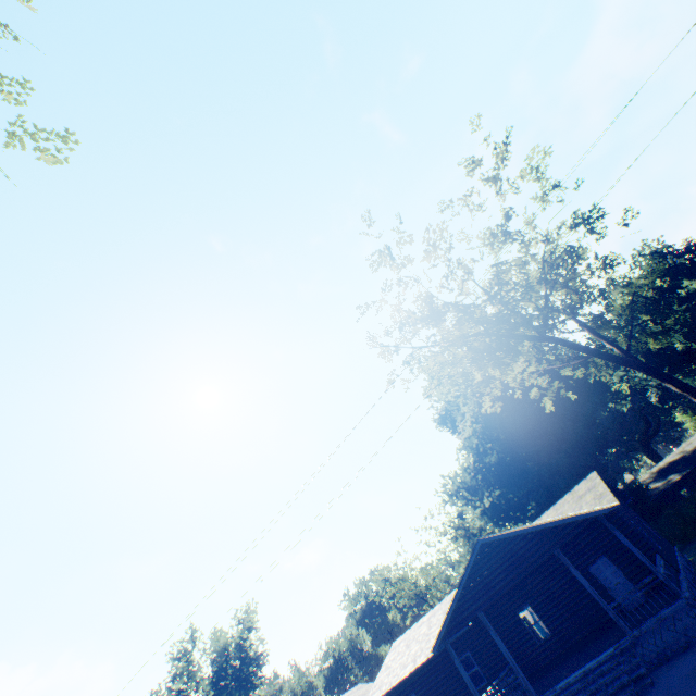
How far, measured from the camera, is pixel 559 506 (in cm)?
2366

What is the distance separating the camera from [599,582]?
60.0ft

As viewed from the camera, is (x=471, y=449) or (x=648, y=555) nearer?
(x=648, y=555)

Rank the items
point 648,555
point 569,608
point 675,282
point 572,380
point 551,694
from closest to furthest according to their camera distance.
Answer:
point 551,694 → point 648,555 → point 569,608 → point 572,380 → point 675,282

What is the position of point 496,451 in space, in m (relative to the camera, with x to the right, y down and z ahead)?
(16.20, 11.33, 37.97)

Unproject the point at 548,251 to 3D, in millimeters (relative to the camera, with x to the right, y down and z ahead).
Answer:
(14765, -7083, 25609)

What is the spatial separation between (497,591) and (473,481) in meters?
22.8

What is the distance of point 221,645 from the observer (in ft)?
236

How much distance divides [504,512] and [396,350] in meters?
32.1

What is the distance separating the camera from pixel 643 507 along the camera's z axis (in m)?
34.9

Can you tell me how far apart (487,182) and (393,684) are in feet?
98.3

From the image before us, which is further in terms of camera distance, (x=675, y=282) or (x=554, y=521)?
(x=675, y=282)

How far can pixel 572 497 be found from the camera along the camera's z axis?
23.0 meters

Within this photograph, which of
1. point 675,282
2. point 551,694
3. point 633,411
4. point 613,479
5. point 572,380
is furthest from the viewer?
point 633,411

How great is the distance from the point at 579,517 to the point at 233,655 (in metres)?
80.4

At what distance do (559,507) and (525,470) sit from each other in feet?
39.6

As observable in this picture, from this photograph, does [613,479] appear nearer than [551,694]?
No

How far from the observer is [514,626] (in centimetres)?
2006

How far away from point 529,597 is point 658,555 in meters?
7.04

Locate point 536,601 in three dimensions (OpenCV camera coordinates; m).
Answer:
(10.71, 14.41, 19.75)

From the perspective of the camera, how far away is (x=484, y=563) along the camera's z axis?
17562mm

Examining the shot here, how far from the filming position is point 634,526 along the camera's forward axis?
19.1m

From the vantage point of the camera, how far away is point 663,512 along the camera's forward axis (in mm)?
31938
